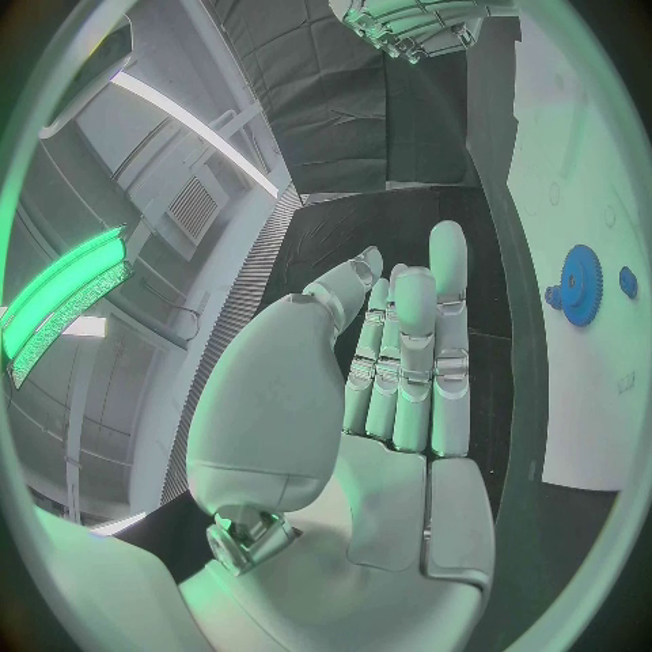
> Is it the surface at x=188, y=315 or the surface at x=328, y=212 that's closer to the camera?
The surface at x=328, y=212
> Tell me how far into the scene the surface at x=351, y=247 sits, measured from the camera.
1.11 meters
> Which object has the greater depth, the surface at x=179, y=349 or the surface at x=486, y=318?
The surface at x=179, y=349
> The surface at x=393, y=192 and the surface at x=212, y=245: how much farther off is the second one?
0.91 meters
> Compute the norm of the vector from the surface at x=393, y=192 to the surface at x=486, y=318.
0.94 meters
